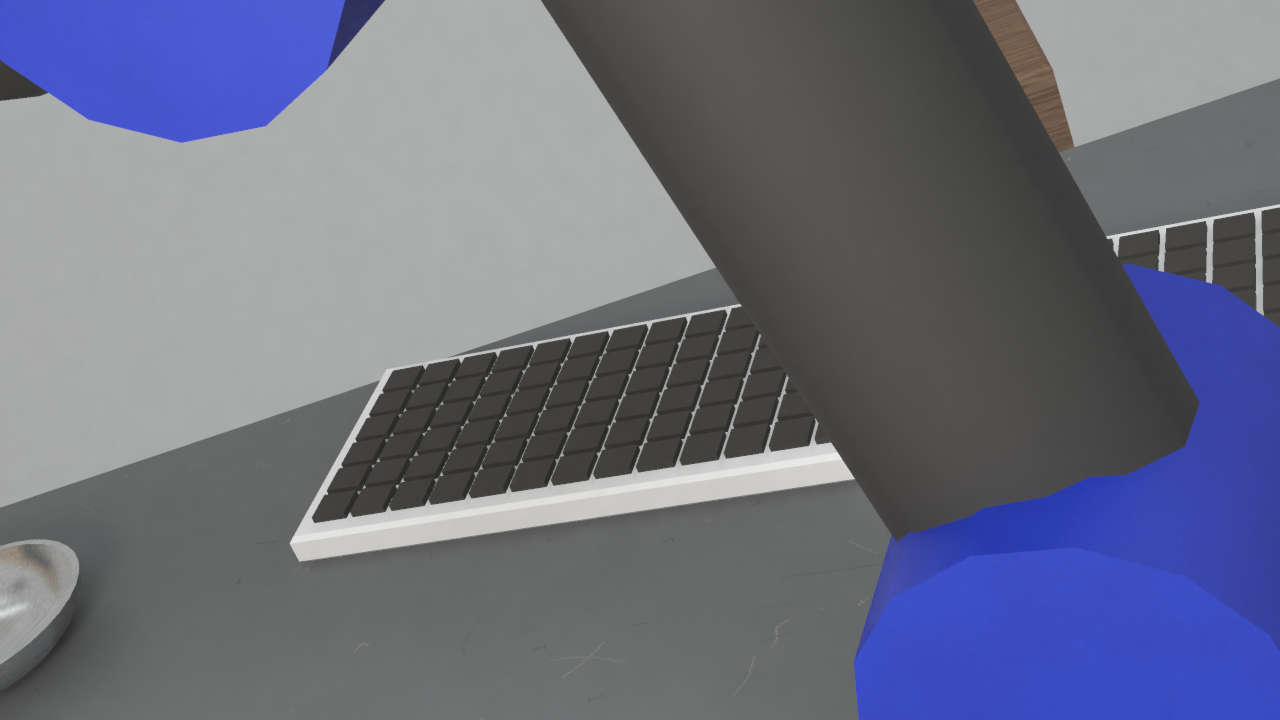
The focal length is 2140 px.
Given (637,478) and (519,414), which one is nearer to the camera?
(637,478)

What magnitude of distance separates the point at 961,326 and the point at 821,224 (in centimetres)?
3.2

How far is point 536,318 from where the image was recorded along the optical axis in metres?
2.736

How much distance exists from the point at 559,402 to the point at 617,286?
1.811m

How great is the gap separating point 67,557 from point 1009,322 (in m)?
0.659

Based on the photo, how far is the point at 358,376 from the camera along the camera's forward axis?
2775 millimetres

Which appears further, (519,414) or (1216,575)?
(519,414)

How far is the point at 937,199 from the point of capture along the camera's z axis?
0.366 meters

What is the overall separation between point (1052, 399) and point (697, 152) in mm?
78

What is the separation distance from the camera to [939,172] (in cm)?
36.5

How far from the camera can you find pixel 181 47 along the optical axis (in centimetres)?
38.7

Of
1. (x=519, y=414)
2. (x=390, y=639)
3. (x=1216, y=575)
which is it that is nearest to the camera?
(x=1216, y=575)

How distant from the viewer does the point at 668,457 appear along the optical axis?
85.7cm

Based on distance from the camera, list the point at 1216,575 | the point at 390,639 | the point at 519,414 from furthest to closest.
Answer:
the point at 519,414, the point at 390,639, the point at 1216,575

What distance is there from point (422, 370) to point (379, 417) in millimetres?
38

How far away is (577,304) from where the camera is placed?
107.45 inches

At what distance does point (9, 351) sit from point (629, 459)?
8.430 feet

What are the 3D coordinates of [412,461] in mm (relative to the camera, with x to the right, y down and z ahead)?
(-99, 44, 926)

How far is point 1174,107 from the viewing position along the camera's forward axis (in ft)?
8.575

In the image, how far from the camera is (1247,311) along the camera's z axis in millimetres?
441

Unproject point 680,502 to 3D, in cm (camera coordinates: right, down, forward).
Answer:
(1.6, 5.7, 85.2)

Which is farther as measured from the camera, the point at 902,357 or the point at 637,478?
the point at 637,478

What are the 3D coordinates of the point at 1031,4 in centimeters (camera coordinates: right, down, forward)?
(55.1, -50.0, 300.9)
